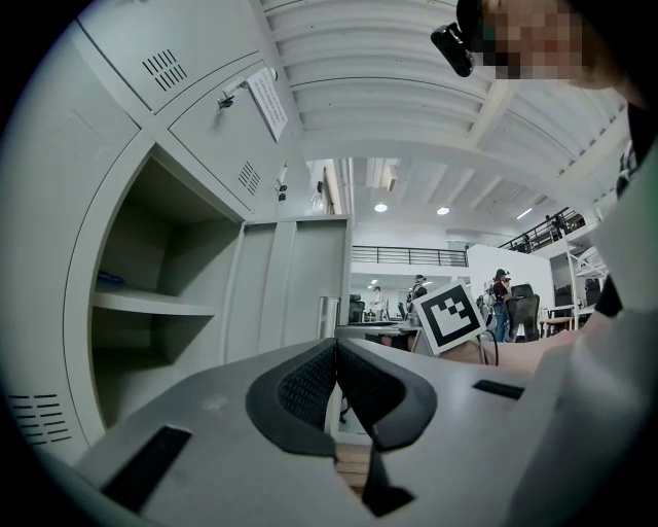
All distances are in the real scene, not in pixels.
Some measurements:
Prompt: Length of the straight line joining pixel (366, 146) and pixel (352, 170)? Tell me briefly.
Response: roughly 3598mm

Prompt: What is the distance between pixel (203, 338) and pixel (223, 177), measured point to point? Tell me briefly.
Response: ~367mm

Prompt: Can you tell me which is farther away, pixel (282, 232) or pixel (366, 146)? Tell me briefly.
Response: Pixel (366, 146) sits farther back.

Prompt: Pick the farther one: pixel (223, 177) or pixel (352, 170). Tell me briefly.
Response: It's pixel (352, 170).

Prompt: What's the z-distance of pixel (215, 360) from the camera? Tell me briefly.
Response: Around 274mm.

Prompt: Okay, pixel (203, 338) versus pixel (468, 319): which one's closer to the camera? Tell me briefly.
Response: Pixel (468, 319) is closest.

